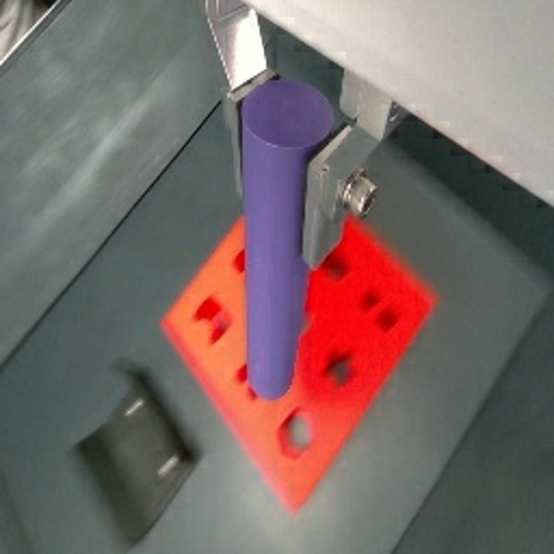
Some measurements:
Determine whether point (x=477, y=338) is located at a distance greater than 20 cm from the camera.
=> yes
I need the actual distance from point (x=206, y=371) to point (x=338, y=267), not the on-screen one. (Unit: centimetres) Just the number.
=> 19.2
What's the distance to point (x=423, y=135) from the camera position (centimetres)? Just the number.
=> 44.0
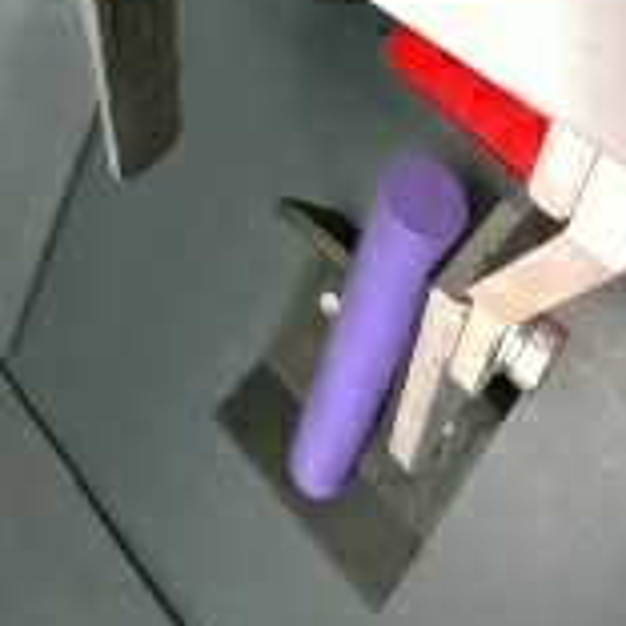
Determine whether point (x=198, y=523) is located at a distance greater than 20 cm from the camera.
=> yes
I need the actual distance from point (x=270, y=230) to point (x=190, y=158), not the on-screen one. (Unit: centimetres) Just the number.
=> 6.6
What's the distance to point (x=62, y=166) from the camera position (centimetres)? Just the number.
=> 41.7
